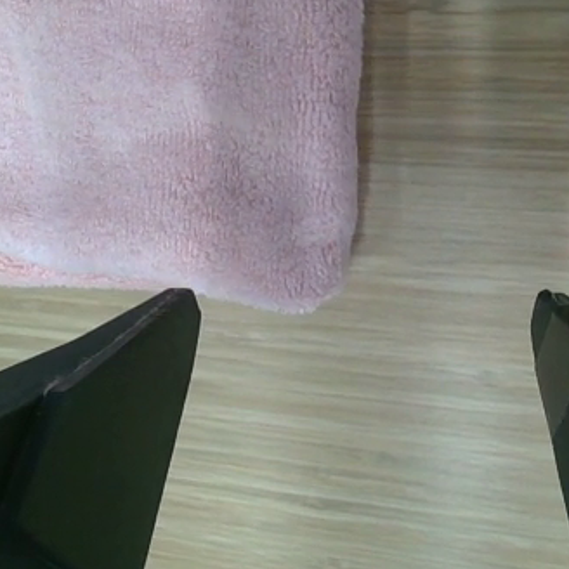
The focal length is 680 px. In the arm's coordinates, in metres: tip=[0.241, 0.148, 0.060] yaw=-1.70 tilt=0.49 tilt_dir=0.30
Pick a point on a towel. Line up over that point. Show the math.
Towel: pixel (91, 16)
Spot straight below the gripper: (402, 215)
Offset right in the image ≈ -0.082 m
Offset up in the image ≈ 0.054 m
Image right, in the arm's axes = (cos(yaw), sin(yaw)) = (cos(-1.70), sin(-1.70)) = (-0.129, -0.992)
Image up, in the arm's axes = (-sin(yaw), cos(yaw)) = (0.992, -0.129)
Move = offset right × image right + offset up × image up = -0.082 × (-0.129, -0.992) + 0.054 × (0.992, -0.129) = (0.064, 0.074) m
New position = tip + move = (0.241, 0.148) + (0.064, 0.074) = (0.305, 0.222) m
Distance to move = √(0.064² + 0.074²) = 0.098 m
Lined up before the move (within 0.02 m)? 0.098 ≥ 0.02, so no
